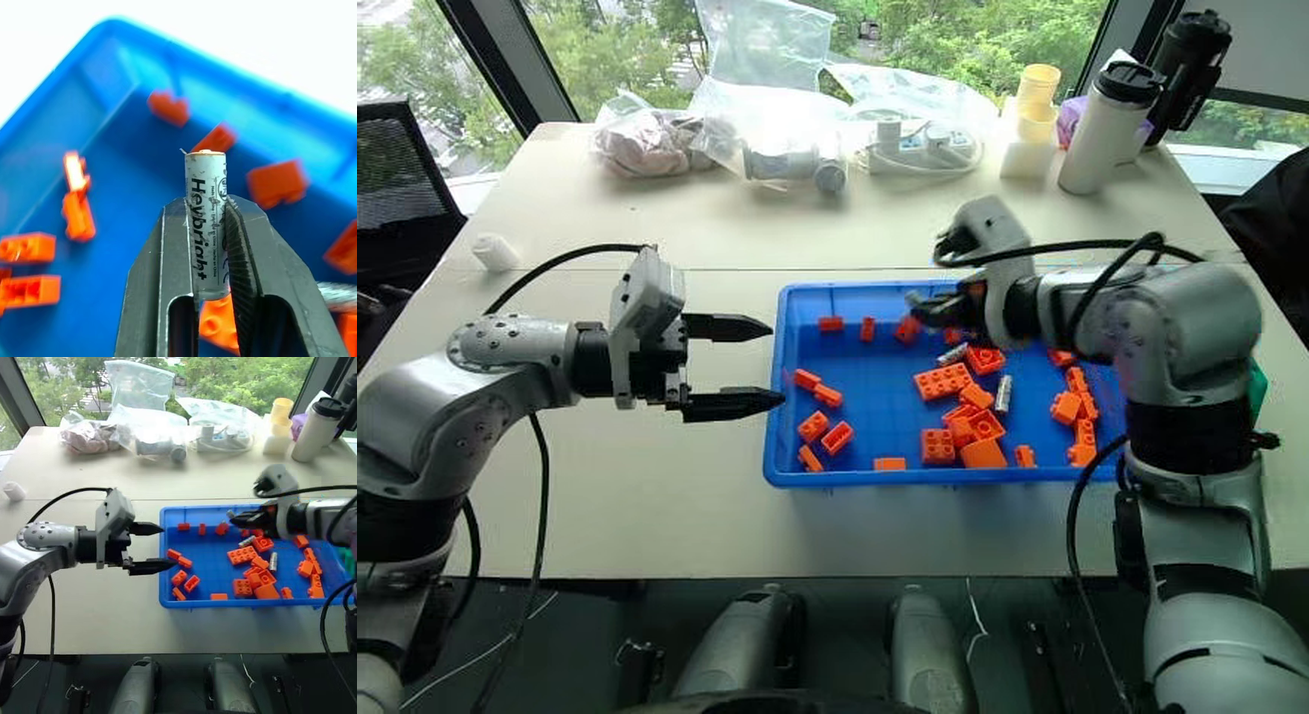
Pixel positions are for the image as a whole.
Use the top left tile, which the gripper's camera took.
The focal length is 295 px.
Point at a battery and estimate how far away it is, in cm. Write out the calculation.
Position in the image: (206, 223)
Edge pixels: (205, 149), (208, 299)
Size in pixels = sqrt((208 - 205)**2 + (299 - 149)**2) = 150 px
Physical size ~ 4.7 cm
Depth = focal length * physical size / size in pixels = 295 * 4.7 / 150 = 9.2 cm
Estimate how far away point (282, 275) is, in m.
0.062
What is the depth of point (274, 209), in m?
0.183
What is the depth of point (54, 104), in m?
0.198
